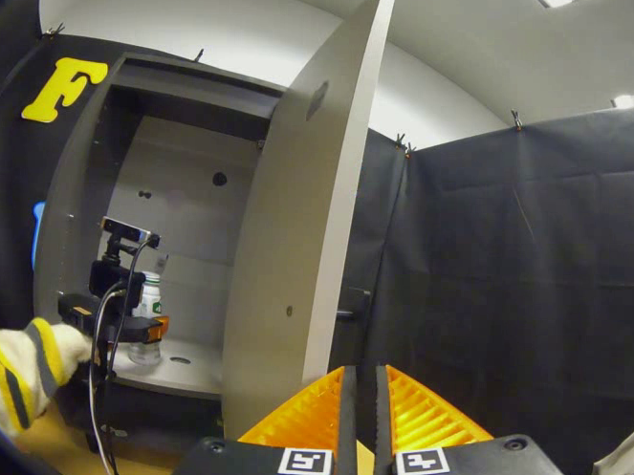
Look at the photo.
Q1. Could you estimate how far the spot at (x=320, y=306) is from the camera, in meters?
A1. About 0.156 meters from the camera.

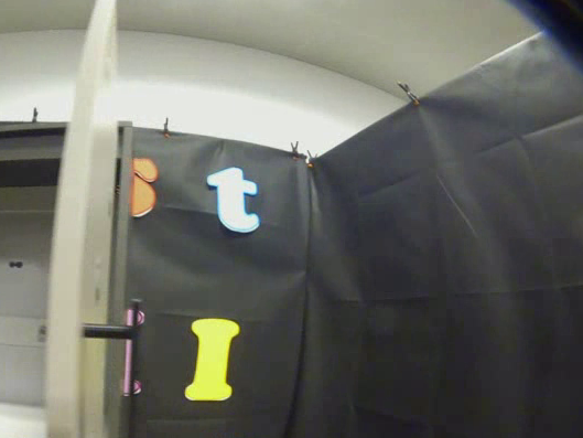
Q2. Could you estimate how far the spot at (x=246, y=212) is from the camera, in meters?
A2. About 1.315 meters from the camera.

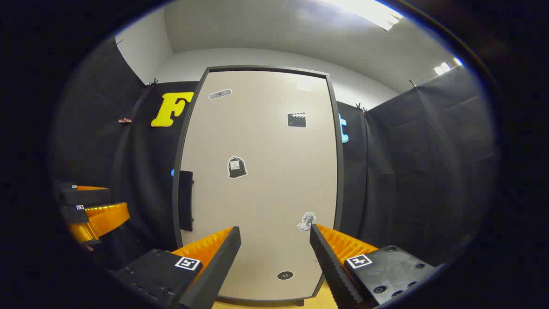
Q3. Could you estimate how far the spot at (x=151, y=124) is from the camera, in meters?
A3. About 0.784 meters from the camera.

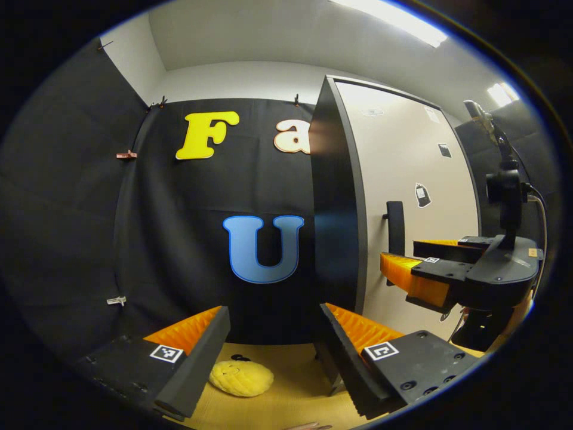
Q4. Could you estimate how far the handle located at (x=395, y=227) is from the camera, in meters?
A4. About 0.257 meters from the camera.

